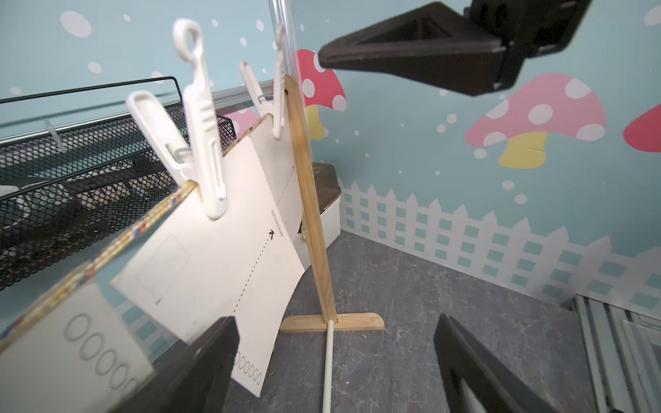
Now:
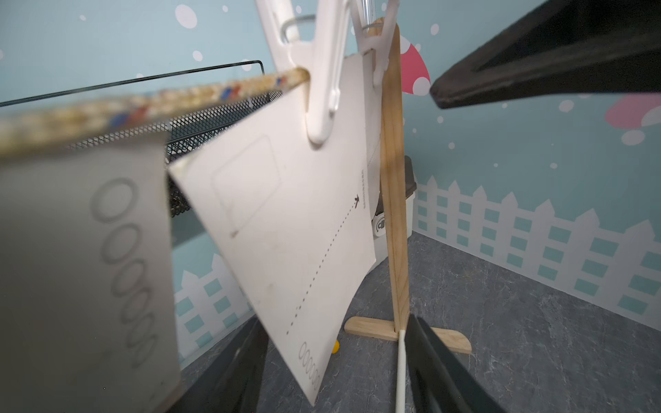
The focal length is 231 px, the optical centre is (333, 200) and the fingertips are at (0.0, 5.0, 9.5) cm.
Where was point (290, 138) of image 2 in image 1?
[191, 226]
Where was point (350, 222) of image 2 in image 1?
[267, 252]
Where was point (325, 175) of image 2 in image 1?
[230, 233]
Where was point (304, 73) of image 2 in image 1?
[194, 183]
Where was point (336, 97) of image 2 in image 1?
[222, 189]
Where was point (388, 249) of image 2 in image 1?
[309, 255]
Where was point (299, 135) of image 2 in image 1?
[199, 219]
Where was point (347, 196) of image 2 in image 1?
[260, 234]
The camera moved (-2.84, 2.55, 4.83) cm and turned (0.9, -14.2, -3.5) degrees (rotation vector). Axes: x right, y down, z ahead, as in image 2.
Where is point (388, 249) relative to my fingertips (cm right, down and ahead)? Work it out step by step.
In image 1: (309, 255)
Lens distortion: small
With the camera's turn undone = (309, 255) rotated by (-0.9, 14.2, 3.5) degrees = (363, 259)
Shift in x = 363 - 388 = -25 px
Pixels from centre = 363 - 333 = 30 px
Depth = (focal length · move right - pixels from centre · move ahead) / shift = (231 · (-2.84) - 30 · 4.83) / (-25) = (-656.04 - 144.9) / (-25) = -800.94 / (-25) = 32.0 cm
Right of the camera ≈ 7.7 cm
Down from the camera ≈ 6.3 cm
From the fingertips = (right, down, depth) - fingertips = (7.7, 6.3, 32.0) - (0.0, 5.0, 9.5) = (7.7, 1.3, 22.5) cm
Would closing now pinch that exact spot? no
